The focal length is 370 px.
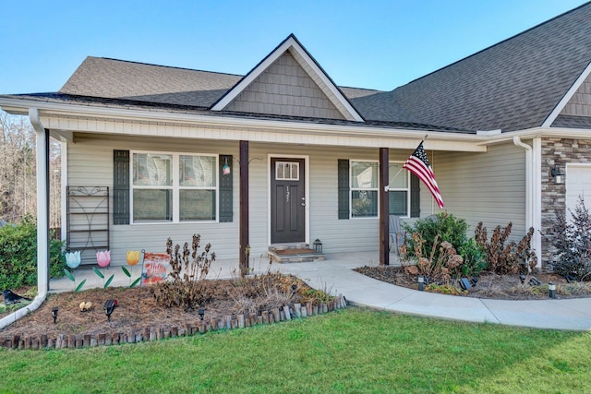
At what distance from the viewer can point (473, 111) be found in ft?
29.7

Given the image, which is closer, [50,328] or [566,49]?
[50,328]

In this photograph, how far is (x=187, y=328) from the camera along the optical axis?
380 centimetres

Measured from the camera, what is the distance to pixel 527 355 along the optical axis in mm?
3244

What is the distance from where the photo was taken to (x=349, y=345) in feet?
11.5

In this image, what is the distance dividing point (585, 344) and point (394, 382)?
2118 mm

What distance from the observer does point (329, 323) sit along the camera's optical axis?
13.4 ft

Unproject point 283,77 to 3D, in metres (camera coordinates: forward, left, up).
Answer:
(8.35, 0.26, 2.71)

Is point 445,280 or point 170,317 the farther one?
point 445,280

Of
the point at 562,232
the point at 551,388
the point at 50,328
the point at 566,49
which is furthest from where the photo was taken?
the point at 566,49

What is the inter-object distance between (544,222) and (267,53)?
655 cm

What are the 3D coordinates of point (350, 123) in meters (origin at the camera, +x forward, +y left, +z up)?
(7.02, -1.05, 1.41)

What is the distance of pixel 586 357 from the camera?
10.6 feet

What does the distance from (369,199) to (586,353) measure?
597 centimetres

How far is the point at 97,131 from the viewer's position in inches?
215

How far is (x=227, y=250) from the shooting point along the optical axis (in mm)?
7875

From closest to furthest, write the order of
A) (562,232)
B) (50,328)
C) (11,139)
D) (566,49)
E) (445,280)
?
1. (50,328)
2. (445,280)
3. (562,232)
4. (566,49)
5. (11,139)

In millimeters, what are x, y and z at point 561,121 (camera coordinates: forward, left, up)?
(7223, -5234, 1488)

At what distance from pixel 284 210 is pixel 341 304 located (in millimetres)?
3844

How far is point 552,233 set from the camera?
22.8ft

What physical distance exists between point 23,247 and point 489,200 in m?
8.80

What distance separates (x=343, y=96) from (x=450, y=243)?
409 centimetres

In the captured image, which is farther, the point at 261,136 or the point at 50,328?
the point at 261,136
